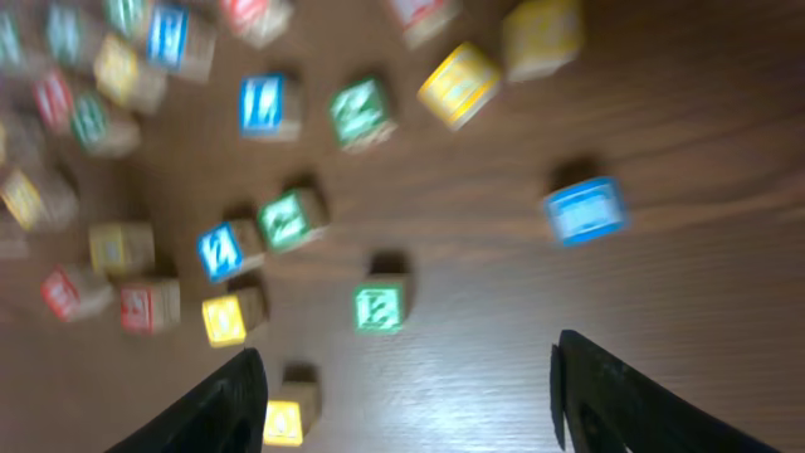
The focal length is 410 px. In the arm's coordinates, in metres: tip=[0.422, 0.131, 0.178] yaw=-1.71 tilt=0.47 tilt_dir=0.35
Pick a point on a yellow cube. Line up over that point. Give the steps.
Yellow cube: pixel (544, 37)
Spot straight below the gripper: (464, 270)
Offset right in the image ≈ 0.047 m
Offset up in the image ≈ 0.136 m
Image right, in the arm's axes = (cos(yaw), sin(yaw)) = (cos(-1.71), sin(-1.71)) = (-0.139, -0.990)
Image up, in the arm's axes = (-sin(yaw), cos(yaw)) = (0.990, -0.139)
Move = offset right × image right + offset up × image up = 0.047 × (-0.139, -0.990) + 0.136 × (0.990, -0.139) = (0.128, -0.065) m
Target = tip + move = (0.422, 0.131) + (0.128, -0.065) = (0.550, 0.066) m
Distance to move = √(0.128² + (-0.065)²) = 0.144 m
Lined up before moving (within 0.02 m)? 0.144 ≥ 0.02, so no
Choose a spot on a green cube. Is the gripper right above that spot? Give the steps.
Green cube: pixel (359, 107)
Spot straight below the gripper: (464, 270)
Offset right in the image ≈ -0.062 m
Offset up in the image ≈ 0.103 m
Image right, in the arm's axes = (cos(yaw), sin(yaw)) = (cos(-1.71), sin(-1.71)) = (-0.139, -0.990)
Image up, in the arm's axes = (-sin(yaw), cos(yaw)) = (0.990, -0.139)
Move = offset right × image right + offset up × image up = -0.062 × (-0.139, -0.990) + 0.103 × (0.990, -0.139) = (0.111, 0.047) m
Target = tip + move = (0.422, 0.131) + (0.111, 0.047) = (0.533, 0.178) m
Distance to move = √(0.111² + 0.047²) = 0.121 m
Lined up (within 0.02 m)? 0.121 ≥ 0.02, so no
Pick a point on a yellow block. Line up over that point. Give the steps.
Yellow block: pixel (219, 308)
Spot straight below the gripper: (464, 270)
Offset right in the image ≈ -0.168 m
Offset up in the image ≈ -0.030 m
Image right, in the arm's axes = (cos(yaw), sin(yaw)) = (cos(-1.71), sin(-1.71)) = (-0.139, -0.990)
Image up, in the arm's axes = (-sin(yaw), cos(yaw)) = (0.990, -0.139)
Move = offset right × image right + offset up × image up = -0.168 × (-0.139, -0.990) + (-0.030) × (0.990, -0.139) = (-0.006, 0.170) m
Target = tip + move = (0.422, 0.131) + (-0.006, 0.170) = (0.416, 0.301) m
Distance to move = √((-0.006)² + 0.170²) = 0.170 m
Lined up before moving (within 0.02 m)? 0.170 ≥ 0.02, so no
